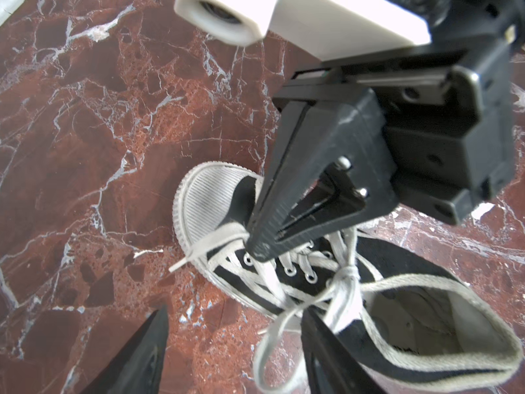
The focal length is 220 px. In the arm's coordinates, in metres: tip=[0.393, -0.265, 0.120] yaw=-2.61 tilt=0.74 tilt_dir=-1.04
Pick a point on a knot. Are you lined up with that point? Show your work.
Knot: pixel (347, 273)
Spot straight below the gripper: (232, 297)
Offset right in the image ≈ 0.072 m
Offset up in the image ≈ 0.017 m
Image right, in the arm's axes = (cos(yaw), sin(yaw)) = (cos(-2.61), sin(-2.61)) = (-0.862, -0.507)
Image up, in the arm's axes = (-sin(yaw), cos(yaw)) = (0.507, -0.862)
Move = offset right × image right + offset up × image up = 0.072 × (-0.862, -0.507) + 0.017 × (0.507, -0.862) = (-0.053, -0.051) m
New position = tip + move = (0.393, -0.265) + (-0.053, -0.051) = (0.340, -0.316) m
Distance to move = √((-0.053)² + (-0.051)²) = 0.074 m
Lined up (within 0.02 m)? 0.074 ≥ 0.02, so no
